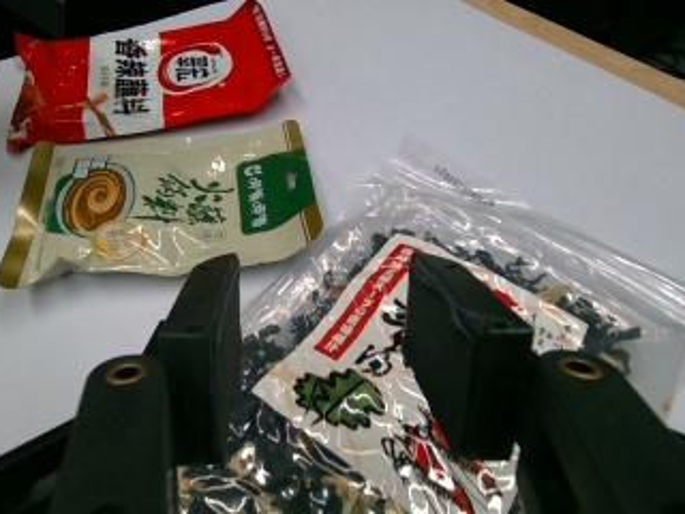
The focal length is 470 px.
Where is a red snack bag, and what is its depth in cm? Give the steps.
Location: (155, 69)
Opposite edges: (25, 93), (281, 52)
Size in pixels = √((281 − 25)² + (93 − 52)²) = 259 px
Physical size ≈ 20.0 cm
Distance from the camera = focal length × physical size ÷ size in pixels = 470 × 20.0 ÷ 259 = 36.3 cm
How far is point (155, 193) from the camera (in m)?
0.287
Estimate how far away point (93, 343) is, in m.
0.237
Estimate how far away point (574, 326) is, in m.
0.212
